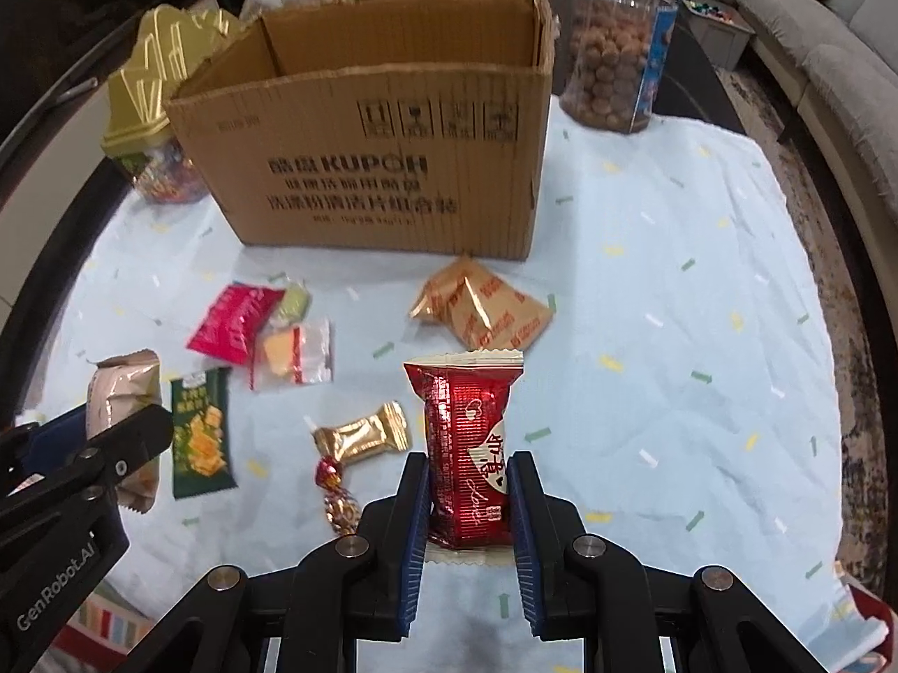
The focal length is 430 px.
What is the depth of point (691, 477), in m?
0.232
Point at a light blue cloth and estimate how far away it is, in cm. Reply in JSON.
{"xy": [673, 402], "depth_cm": 25.4}
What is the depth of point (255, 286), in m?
0.307
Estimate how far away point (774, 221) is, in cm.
31.8
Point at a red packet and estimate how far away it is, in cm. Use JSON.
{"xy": [464, 389], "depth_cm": 11.8}
